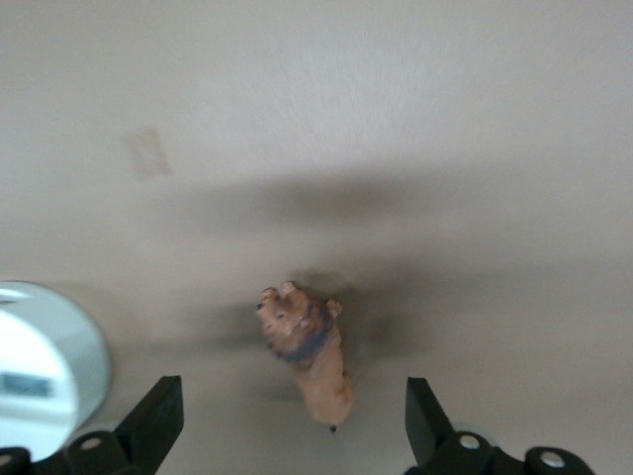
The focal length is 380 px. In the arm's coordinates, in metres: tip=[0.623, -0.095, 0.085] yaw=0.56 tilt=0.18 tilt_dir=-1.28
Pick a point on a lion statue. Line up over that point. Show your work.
Lion statue: at (308, 352)
Going straight down, the gripper lands at: (300, 356)
Offset right in the image ≈ 0.003 m
Offset up in the image ≈ 0.001 m
Image right, in the arm's axes = (cos(yaw), sin(yaw)) = (cos(0.56), sin(0.56)) = (0.847, 0.531)
Image up, in the arm's axes = (-sin(yaw), cos(yaw)) = (-0.531, 0.847)
Move = offset right × image right + offset up × image up = 0.003 × (0.847, 0.531) + 0.001 × (-0.531, 0.847) = (0.002, 0.002) m
Target = tip + move = (0.623, -0.095) + (0.002, 0.002) = (0.625, -0.093) m
Length of the move = √(0.002² + 0.002²) = 0.003 m
Lined up before moving (within 0.02 m)? 0.003 < 0.02, so yes
